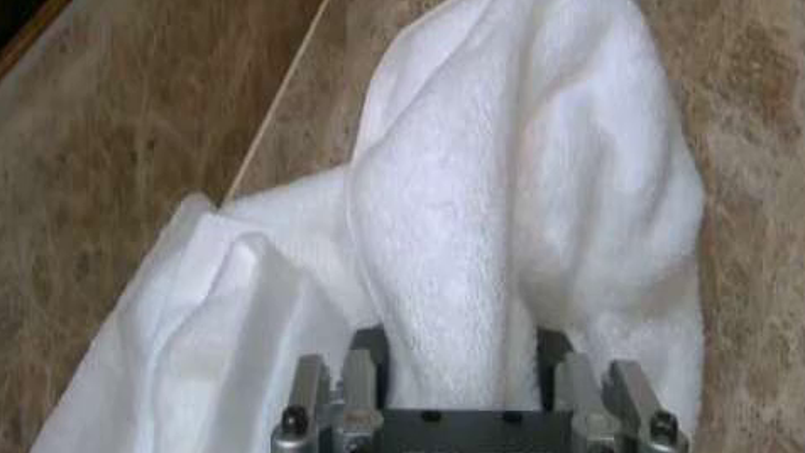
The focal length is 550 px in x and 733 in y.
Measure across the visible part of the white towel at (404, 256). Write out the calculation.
Actual size ≈ 27.1 cm
Opposite edges: (90, 348), (696, 171)
Size in the image = √((696 - 90)² + (348 - 171)²) = 631 px
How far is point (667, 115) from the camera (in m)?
0.224
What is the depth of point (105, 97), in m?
0.248
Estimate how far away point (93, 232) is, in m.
0.244
